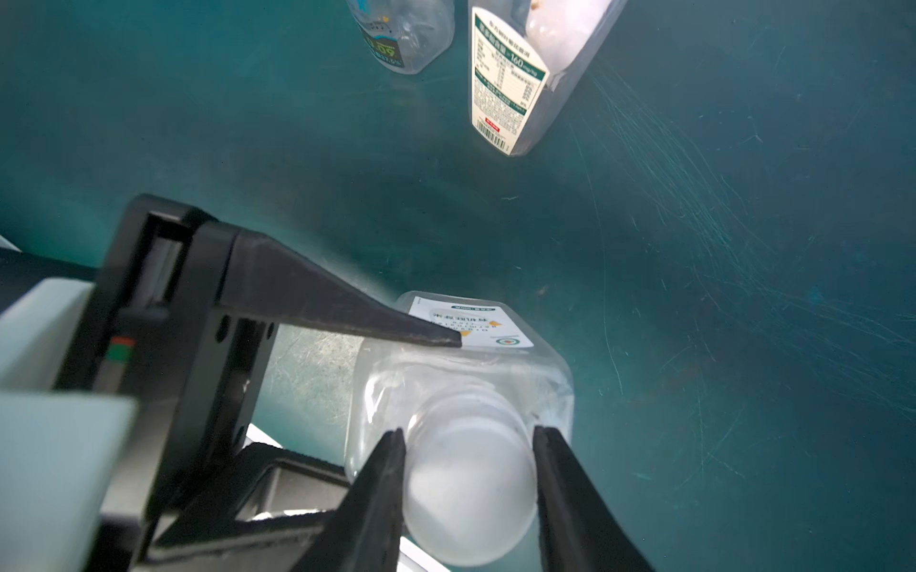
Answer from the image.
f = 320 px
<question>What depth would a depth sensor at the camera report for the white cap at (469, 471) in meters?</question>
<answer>about 0.08 m</answer>
